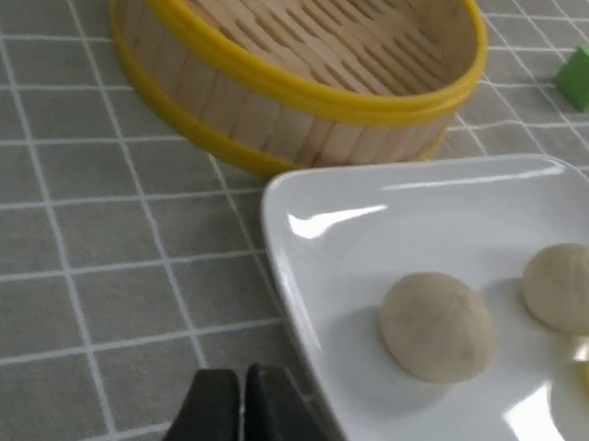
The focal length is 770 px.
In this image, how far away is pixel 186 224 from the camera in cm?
39.7

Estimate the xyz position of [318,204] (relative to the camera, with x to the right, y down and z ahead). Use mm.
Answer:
(13, -9, 415)

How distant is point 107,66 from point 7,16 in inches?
2.77

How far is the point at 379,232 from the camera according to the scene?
1.409 feet

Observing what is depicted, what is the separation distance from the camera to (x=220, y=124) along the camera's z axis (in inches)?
16.28

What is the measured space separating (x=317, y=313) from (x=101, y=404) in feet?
0.367

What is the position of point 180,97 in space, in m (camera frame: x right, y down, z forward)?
(-0.062, -0.067, 0.414)

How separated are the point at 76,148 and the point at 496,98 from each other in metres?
0.322

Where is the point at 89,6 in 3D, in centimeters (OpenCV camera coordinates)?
(-13.3, -14.0, 49.1)

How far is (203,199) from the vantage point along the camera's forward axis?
41.2cm

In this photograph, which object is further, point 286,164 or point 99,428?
point 286,164

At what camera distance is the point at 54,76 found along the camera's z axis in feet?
1.435

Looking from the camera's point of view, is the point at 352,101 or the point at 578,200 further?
the point at 578,200

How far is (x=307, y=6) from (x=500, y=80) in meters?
0.174

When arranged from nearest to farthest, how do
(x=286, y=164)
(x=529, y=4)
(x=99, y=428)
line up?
(x=99, y=428) < (x=286, y=164) < (x=529, y=4)

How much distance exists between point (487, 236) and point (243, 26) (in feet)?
0.644

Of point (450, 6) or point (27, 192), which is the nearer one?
point (27, 192)

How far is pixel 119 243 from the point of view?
37.5cm

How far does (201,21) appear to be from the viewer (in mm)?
387

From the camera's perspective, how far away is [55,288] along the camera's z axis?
346mm

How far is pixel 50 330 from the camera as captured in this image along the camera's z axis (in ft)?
1.089

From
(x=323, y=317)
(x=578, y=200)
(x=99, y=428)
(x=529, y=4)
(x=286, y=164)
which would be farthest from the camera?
(x=529, y=4)

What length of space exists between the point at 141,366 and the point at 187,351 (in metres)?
0.023
